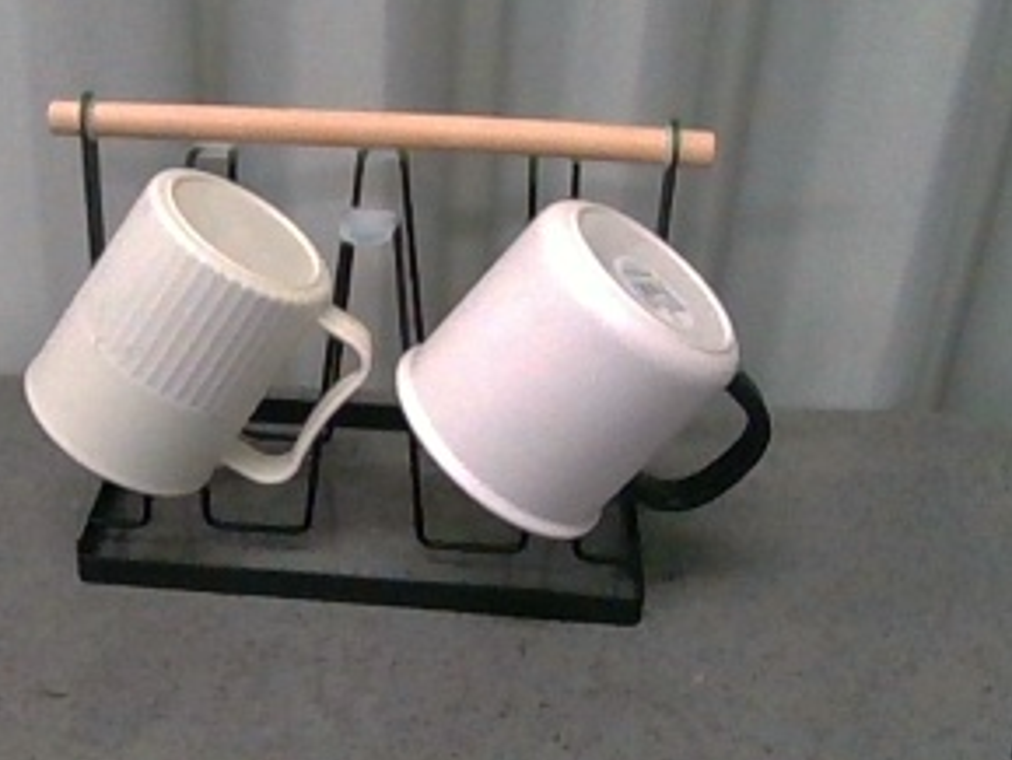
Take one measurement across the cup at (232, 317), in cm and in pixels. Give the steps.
Physical size ≈ 11.5 cm
Opposite edges: (121, 485), (293, 226)
Apparent size = sqrt((293 - 121)^2 + (485 - 226)^2) = 311 px
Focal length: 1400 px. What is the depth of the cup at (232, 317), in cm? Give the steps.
Depth = focal length * physical size / apparent size = 1400 * 11.5 / 311 = 51.8 cm
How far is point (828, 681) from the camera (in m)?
0.515
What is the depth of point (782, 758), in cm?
48.1
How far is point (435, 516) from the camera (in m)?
0.600
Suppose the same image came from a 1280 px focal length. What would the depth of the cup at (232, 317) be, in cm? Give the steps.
Depth = focal length * physical size / apparent size = 1280 * 11.5 / 311 = 47.3 cm
